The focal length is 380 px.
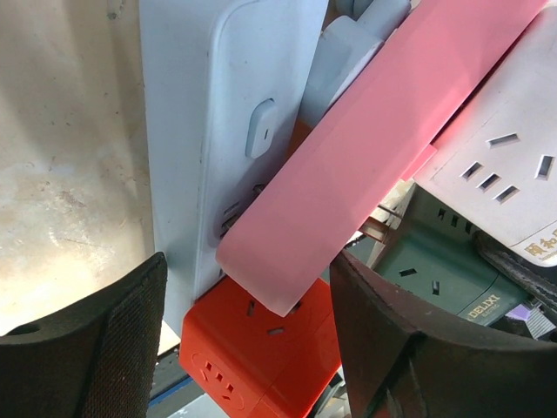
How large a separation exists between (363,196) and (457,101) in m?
0.040

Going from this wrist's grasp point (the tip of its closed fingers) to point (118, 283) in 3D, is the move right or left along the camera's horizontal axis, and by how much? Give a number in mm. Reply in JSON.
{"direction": "left", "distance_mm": 34}

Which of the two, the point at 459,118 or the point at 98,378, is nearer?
the point at 98,378

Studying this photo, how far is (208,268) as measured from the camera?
0.144m

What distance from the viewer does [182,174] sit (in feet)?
0.364

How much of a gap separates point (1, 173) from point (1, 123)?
0.058 feet

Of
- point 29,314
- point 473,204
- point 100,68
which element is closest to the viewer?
point 100,68

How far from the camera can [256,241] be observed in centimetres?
11.9

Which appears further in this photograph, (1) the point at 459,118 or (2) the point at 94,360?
(1) the point at 459,118

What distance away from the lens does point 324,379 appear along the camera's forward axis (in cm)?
14.6

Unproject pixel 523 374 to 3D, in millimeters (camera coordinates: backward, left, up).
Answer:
(-52, -32, -22)

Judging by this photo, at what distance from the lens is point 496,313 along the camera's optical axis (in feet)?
0.548

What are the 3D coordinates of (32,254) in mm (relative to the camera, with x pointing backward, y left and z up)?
(-135, 94, -17)

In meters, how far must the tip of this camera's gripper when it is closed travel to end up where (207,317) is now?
0.031

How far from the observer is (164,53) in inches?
3.50

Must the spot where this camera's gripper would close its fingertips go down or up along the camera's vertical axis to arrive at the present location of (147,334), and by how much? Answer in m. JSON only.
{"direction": "down", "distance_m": 0.018}

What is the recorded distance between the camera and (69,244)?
0.144m

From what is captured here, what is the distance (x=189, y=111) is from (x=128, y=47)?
0.113 feet

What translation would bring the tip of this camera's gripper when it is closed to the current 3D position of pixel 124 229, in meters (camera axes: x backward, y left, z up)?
(-0.009, 0.056, 0.010)

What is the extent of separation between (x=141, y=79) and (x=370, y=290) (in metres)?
0.095

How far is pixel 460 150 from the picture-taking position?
12.4cm

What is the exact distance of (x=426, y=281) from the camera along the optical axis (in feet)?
0.554

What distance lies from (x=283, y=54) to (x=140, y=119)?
5.8 cm

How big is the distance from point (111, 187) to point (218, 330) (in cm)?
7.0

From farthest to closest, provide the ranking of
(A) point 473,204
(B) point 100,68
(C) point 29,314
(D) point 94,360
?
(C) point 29,314
(A) point 473,204
(B) point 100,68
(D) point 94,360

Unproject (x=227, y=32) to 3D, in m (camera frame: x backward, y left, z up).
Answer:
(-0.079, 0.011, 0.038)

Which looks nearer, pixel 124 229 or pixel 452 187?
pixel 452 187
